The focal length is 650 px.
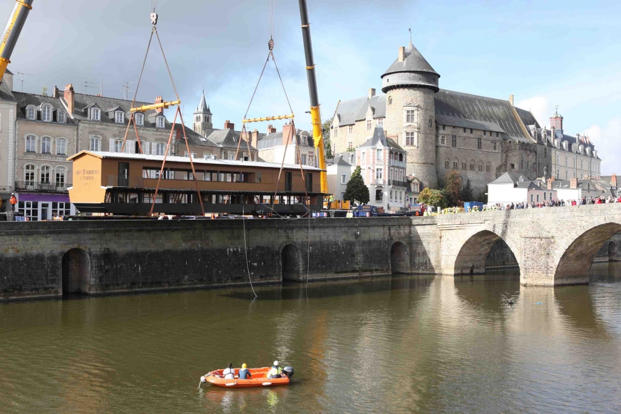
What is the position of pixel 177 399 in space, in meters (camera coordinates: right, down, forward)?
(-4.12, 5.96, 20.09)

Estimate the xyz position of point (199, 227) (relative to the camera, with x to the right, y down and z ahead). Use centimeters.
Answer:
(-687, 125, 3997)

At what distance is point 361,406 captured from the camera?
64.2 feet

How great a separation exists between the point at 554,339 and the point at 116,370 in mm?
18427

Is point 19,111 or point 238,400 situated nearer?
point 238,400

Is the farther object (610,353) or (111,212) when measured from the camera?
(111,212)

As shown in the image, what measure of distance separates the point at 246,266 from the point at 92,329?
14.6 metres

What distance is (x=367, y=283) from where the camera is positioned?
4497 cm

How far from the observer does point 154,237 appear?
38.1 meters

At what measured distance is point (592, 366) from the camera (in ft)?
78.5

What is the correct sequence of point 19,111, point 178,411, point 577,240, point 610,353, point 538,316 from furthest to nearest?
point 19,111, point 577,240, point 538,316, point 610,353, point 178,411

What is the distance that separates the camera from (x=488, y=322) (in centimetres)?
3198

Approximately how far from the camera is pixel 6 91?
166ft

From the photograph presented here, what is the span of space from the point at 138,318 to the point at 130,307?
8.25ft

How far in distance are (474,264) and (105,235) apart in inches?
1137

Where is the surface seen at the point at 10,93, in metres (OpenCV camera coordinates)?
(-23.58, -8.94, 50.88)

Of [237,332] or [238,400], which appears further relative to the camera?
[237,332]

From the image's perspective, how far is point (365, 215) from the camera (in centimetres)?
5341

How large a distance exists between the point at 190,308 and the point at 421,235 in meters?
23.3

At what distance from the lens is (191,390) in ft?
68.7

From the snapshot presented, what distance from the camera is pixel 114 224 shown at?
36.6 metres

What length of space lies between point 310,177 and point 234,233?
7647 millimetres

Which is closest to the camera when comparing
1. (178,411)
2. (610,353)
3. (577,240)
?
(178,411)
